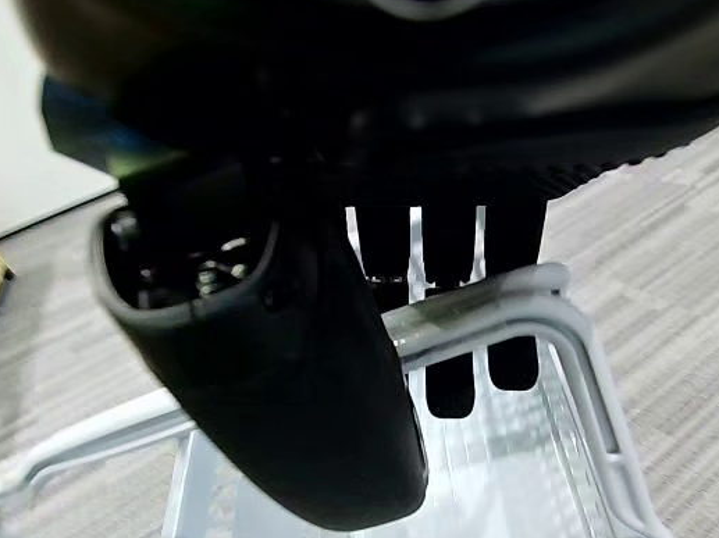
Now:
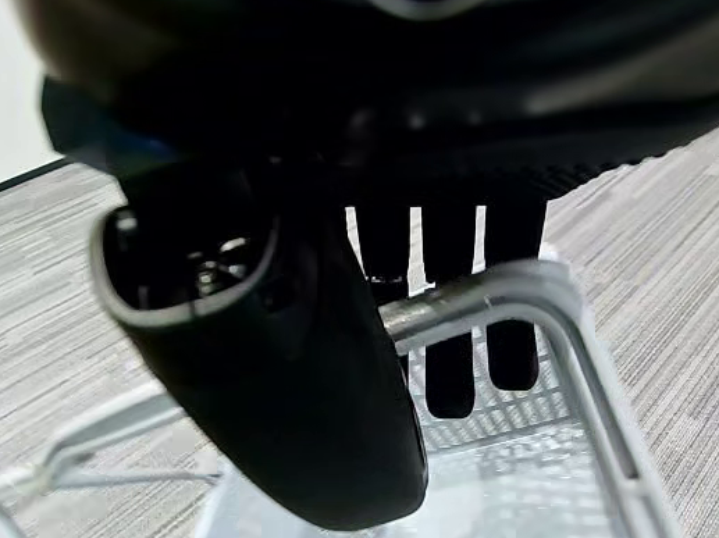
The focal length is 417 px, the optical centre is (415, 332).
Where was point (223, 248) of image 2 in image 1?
on the gripper
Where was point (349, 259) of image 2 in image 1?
on the gripper
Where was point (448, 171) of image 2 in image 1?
on the gripper
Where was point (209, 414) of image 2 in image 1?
on the gripper
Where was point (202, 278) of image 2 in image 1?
on the gripper
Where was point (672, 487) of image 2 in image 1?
out of view
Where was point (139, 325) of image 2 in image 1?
on the gripper
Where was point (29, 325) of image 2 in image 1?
hidden
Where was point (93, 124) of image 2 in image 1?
on the gripper
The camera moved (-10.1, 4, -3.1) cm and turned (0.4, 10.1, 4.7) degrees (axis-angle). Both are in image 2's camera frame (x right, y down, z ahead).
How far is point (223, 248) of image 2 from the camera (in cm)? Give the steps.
Same point in image 1: it moves with the camera, so can't triangulate
Depth by eye ≈ 5.6 cm
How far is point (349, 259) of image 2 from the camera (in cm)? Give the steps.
Same point in image 1: it moves with the camera, so can't triangulate
Depth by eye ≈ 6.3 cm
